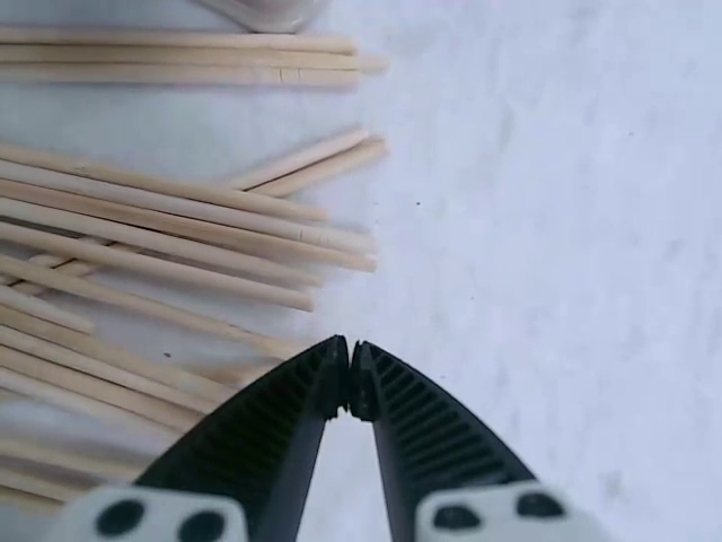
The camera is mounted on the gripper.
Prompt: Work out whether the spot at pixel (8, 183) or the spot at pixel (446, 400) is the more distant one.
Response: the spot at pixel (8, 183)

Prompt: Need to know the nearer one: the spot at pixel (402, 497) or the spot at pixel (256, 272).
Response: the spot at pixel (402, 497)

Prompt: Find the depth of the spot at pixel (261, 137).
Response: 16.4 centimeters

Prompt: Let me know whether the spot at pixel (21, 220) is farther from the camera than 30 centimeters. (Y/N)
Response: N

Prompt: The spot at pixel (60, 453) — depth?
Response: 15.7 centimeters

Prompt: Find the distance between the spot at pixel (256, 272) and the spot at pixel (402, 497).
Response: 9.5 centimeters

